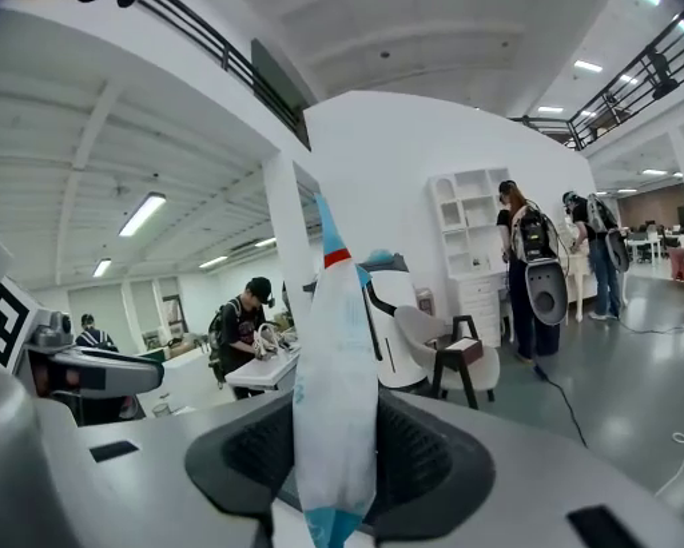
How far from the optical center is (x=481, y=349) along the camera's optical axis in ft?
3.159

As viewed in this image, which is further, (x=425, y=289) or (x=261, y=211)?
(x=261, y=211)

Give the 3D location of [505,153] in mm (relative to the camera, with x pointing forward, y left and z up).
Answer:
(2089, -2165, 1655)

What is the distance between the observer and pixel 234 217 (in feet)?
11.994

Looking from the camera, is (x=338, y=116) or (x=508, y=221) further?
(x=338, y=116)

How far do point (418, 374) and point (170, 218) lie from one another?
13.701 feet

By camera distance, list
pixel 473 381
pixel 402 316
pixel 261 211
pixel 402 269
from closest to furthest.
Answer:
1. pixel 473 381
2. pixel 402 316
3. pixel 402 269
4. pixel 261 211

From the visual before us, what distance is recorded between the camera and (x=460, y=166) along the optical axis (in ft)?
7.439

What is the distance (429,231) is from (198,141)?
278.3 cm

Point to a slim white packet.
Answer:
[335, 388]

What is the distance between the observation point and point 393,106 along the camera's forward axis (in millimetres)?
2466

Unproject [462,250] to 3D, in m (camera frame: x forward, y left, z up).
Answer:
(2.205, -1.427, 0.295)

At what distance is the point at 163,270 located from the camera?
4.533 m

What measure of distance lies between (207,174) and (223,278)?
413.5cm

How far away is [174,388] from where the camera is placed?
6.894ft

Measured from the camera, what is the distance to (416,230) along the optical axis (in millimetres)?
2471

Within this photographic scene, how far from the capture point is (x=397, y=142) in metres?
2.475

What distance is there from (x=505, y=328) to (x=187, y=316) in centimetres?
698.1
